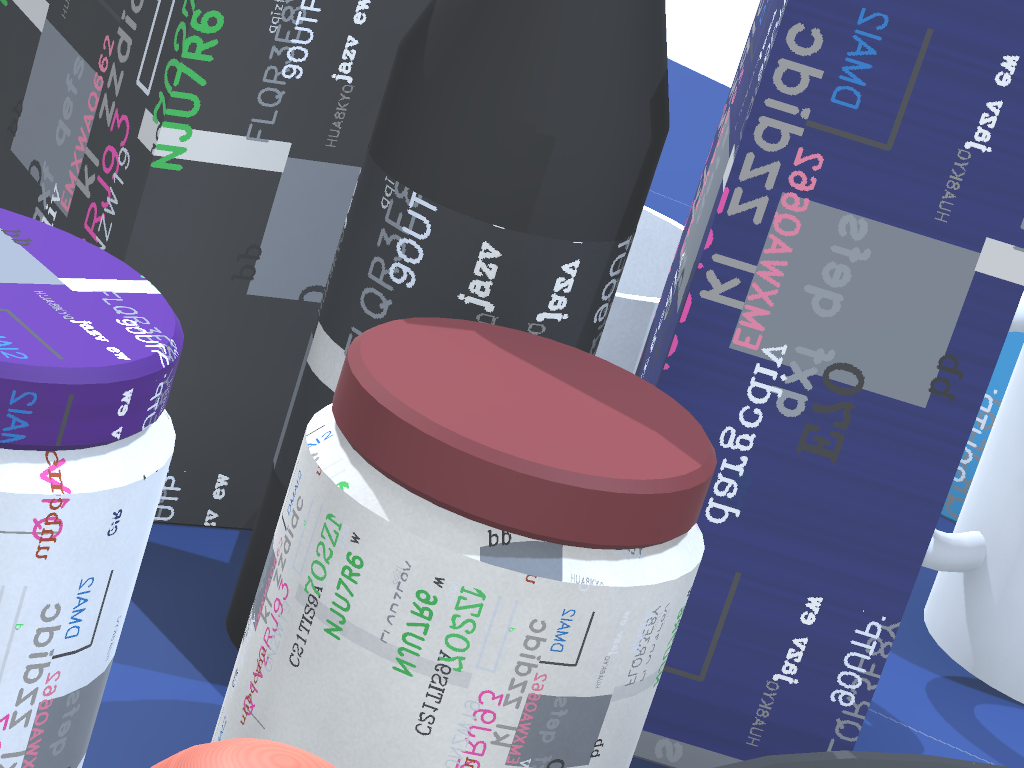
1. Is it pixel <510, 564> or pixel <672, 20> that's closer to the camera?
Pixel <510, 564>
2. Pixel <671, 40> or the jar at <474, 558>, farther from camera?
Pixel <671, 40>
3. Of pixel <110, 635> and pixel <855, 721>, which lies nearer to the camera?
Pixel <110, 635>
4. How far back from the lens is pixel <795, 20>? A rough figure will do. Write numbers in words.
Seven hundred forty-six millimetres
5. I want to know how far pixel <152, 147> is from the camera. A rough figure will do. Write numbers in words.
Eight hundred one millimetres
